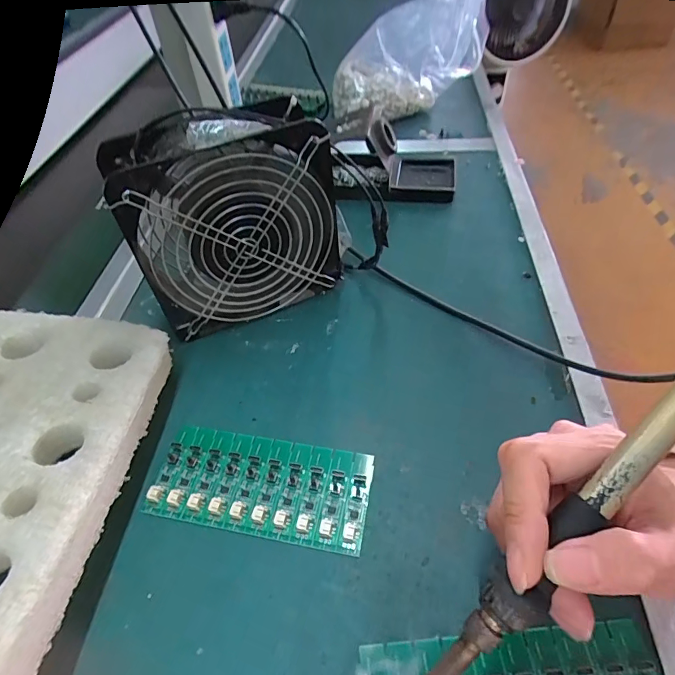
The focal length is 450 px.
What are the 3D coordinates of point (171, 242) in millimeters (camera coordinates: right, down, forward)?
(-113, -64, 305)

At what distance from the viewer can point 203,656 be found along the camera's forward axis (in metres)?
0.229

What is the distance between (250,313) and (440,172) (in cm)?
29.6

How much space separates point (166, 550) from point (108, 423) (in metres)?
0.082

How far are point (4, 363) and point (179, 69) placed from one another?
1.242 ft

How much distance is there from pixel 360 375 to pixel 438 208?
0.771 ft

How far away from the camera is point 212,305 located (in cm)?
35.3

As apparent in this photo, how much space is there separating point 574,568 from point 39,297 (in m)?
0.489

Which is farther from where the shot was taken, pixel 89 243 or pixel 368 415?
pixel 89 243

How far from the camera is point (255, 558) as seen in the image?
258 mm

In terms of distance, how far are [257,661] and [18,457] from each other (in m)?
0.166

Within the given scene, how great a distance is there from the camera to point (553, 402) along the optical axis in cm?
31.3

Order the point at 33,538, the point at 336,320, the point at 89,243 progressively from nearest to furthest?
1. the point at 33,538
2. the point at 336,320
3. the point at 89,243

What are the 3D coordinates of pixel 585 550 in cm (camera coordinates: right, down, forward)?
(8.6, 7.4, 15.5)

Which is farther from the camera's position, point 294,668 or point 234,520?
point 234,520

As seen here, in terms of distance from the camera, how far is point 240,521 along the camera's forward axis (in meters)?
0.271

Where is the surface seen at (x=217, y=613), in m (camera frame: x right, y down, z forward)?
(-0.064, 0.148, 0.241)

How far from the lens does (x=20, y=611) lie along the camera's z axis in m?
0.190

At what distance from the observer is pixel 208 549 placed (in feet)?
0.864

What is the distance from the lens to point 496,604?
0.541ft

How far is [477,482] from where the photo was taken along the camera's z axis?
277mm

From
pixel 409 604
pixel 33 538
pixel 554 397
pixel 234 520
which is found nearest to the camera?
pixel 33 538

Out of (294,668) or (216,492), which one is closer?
(294,668)
